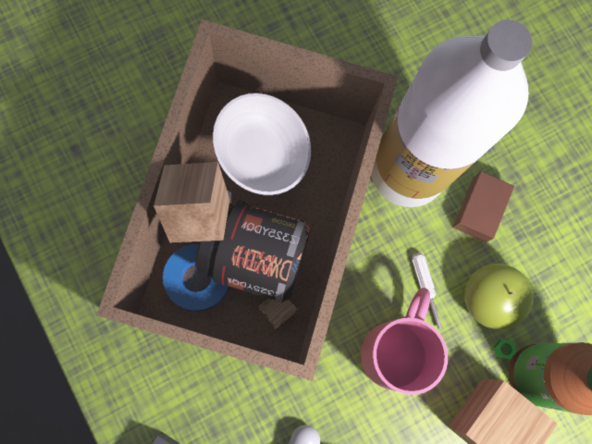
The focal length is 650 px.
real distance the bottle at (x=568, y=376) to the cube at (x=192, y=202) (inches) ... 14.5
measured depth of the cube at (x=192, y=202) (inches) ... 22.2
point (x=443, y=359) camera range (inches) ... 24.6
